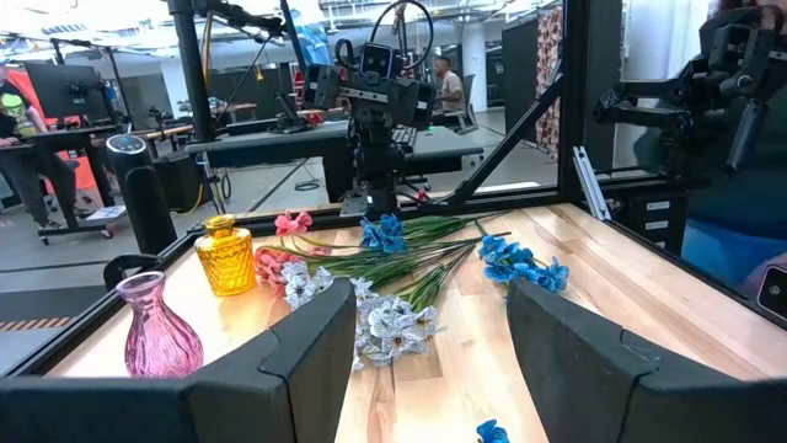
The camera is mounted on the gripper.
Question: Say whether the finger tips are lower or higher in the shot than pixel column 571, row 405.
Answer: In the shot, the finger tips appear higher than pixel column 571, row 405.

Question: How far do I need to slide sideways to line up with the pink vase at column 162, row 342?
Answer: 21.3 centimeters to the left, roughly.

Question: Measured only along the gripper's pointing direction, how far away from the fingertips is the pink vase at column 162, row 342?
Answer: Estimated 18.9 centimeters.

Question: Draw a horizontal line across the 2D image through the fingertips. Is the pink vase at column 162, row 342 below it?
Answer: Yes.

